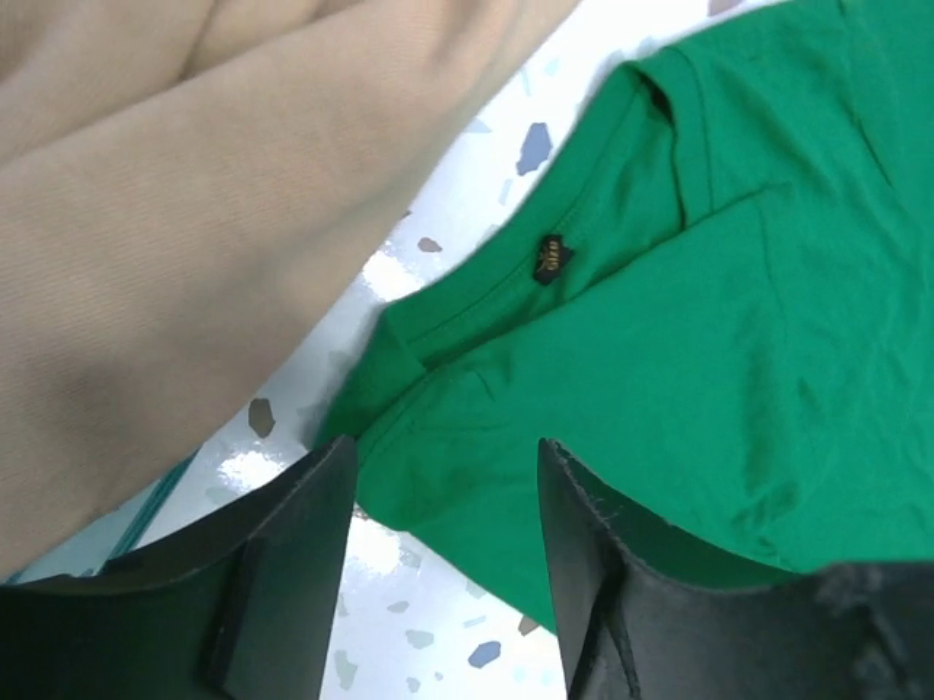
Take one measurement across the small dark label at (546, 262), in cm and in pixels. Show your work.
True size ≈ 1.7 cm
Edge pixels: (536, 278), (561, 242)
Size in pixels = √((561 - 536)² + (278 - 242)²) = 44 px
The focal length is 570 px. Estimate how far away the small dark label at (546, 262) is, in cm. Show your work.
Distance = focal length × true size / size in pixels = 570 × 1.7 / 44 = 22.0 cm
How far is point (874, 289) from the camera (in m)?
0.31
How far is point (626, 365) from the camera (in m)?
0.25
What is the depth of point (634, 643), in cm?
6.3
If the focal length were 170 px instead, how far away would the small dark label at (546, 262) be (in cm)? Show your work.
Distance = focal length × true size / size in pixels = 170 × 1.7 / 44 = 6.6 cm
